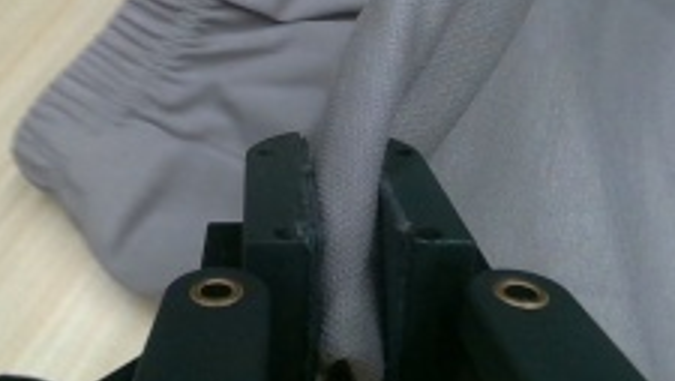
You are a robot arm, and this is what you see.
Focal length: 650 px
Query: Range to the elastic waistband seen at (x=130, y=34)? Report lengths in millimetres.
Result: 260 millimetres.
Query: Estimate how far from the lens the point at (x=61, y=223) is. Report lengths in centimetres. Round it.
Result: 23 centimetres.
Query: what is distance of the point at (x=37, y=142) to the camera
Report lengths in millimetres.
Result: 237 millimetres.
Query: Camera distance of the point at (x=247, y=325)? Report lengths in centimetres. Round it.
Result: 7 centimetres.
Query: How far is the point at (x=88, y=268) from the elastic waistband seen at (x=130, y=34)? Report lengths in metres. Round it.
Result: 0.10 metres.
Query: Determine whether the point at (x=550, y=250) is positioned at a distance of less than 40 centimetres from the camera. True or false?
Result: True.
